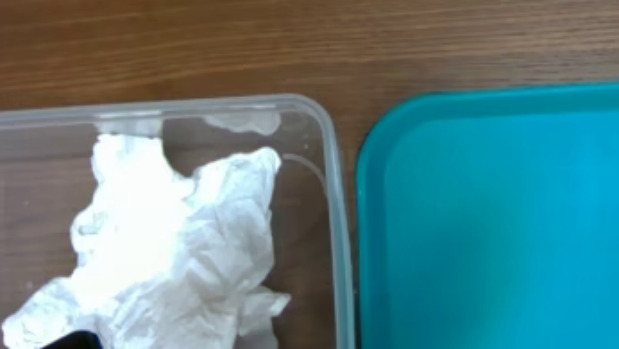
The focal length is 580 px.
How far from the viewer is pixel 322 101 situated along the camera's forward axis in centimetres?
36.4

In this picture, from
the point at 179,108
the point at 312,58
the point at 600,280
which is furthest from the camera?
the point at 312,58

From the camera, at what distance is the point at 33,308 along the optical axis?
346 millimetres

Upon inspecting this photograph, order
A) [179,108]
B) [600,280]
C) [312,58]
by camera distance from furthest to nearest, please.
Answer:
[312,58]
[600,280]
[179,108]

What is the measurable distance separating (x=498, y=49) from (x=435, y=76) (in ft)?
0.14

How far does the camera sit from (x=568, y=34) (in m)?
0.33

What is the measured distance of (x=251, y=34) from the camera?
37.6cm

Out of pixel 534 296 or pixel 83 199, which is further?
pixel 83 199

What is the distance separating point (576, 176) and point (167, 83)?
0.26 m

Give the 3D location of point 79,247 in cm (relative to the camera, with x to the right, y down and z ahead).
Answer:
(-13.5, 4.3, 36.8)

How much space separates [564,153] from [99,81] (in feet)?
0.98

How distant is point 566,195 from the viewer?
1.071ft

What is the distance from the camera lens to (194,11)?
38.6cm

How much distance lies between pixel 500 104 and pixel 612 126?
0.07m

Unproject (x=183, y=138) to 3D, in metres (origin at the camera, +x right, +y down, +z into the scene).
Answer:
(-0.074, -0.022, 0.361)

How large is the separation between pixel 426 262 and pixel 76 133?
21.4cm

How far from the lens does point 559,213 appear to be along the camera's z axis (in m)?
0.33

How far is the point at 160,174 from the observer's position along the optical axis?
0.34 metres

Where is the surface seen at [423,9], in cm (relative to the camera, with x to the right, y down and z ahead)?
(7.1, -10.2, 35.2)

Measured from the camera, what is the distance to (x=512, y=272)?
33.2 centimetres

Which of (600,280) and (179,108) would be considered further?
(600,280)

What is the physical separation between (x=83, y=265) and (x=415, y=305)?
0.20 meters

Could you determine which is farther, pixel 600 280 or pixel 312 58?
pixel 312 58
